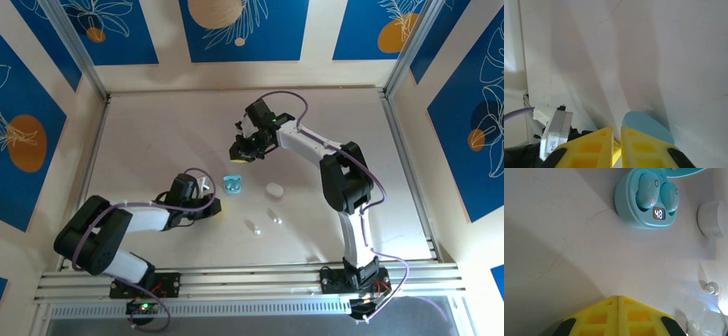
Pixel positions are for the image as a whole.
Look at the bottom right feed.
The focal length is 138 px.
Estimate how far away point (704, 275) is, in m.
0.207
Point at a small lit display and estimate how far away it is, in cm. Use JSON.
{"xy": [659, 214], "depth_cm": 9.6}
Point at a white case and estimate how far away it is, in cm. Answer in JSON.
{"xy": [711, 218], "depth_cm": 17.0}
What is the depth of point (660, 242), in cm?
13.0
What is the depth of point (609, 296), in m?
0.093
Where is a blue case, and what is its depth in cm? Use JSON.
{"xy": [624, 204], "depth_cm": 8.2}
